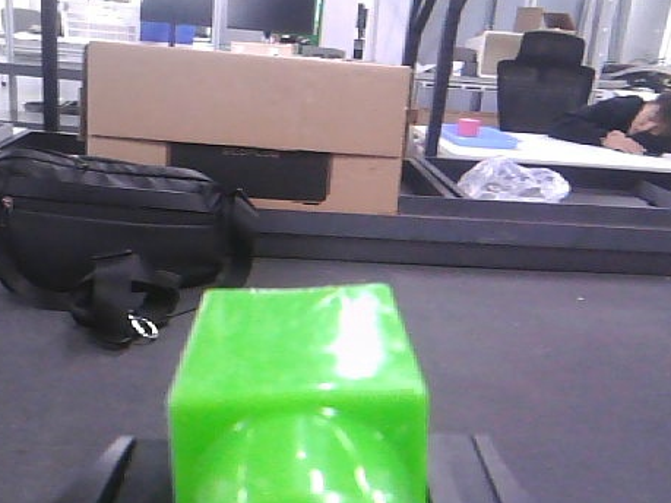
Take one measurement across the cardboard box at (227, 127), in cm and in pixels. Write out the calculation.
Real size ≈ 43.4 cm
Edges: (86, 115), (402, 142)
Size in pixels = √((402 - 86)² + (142 - 115)²) = 317 px
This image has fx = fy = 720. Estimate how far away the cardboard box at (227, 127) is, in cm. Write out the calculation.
Depth = focal length × real size / size in pixels = 720 × 43.4 / 317 = 98.6 cm
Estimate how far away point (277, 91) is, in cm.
97.7
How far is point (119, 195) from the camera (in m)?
0.854
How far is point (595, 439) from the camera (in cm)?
66.3
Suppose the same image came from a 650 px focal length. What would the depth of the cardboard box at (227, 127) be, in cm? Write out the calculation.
Depth = focal length × real size / size in pixels = 650 × 43.4 / 317 = 89.0 cm
